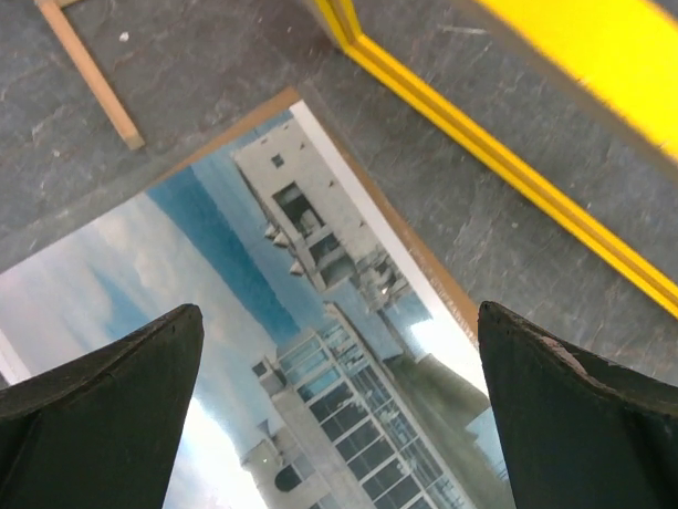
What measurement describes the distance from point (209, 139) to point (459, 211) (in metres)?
0.220

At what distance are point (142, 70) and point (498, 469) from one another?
0.434m

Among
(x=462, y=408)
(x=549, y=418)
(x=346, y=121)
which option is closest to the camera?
(x=549, y=418)

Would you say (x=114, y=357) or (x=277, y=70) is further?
(x=277, y=70)

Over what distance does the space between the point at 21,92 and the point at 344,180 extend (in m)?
0.261

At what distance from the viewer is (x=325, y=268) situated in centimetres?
38.6

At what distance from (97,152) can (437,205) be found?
27.9cm

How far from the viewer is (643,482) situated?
0.216 ft

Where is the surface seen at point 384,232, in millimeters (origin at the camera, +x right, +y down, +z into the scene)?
(38, -18, 399)

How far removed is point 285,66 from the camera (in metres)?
0.410

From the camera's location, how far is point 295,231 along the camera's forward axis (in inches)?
15.22

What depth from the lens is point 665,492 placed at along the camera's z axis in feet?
0.203

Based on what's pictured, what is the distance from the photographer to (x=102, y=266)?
1.176ft

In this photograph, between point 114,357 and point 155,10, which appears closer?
point 114,357

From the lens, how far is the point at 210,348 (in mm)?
361

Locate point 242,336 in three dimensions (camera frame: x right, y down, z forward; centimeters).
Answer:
(-7.4, 6.3, 36.6)

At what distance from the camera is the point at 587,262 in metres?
0.429

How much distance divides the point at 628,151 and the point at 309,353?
360 millimetres

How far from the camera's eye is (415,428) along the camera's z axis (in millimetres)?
377

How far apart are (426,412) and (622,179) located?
0.947 feet

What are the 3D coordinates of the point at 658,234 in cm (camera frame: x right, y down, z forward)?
(30.3, -2.0, 44.7)

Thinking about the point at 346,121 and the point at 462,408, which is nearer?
the point at 462,408

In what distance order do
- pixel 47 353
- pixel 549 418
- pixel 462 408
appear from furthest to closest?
pixel 462 408 → pixel 47 353 → pixel 549 418
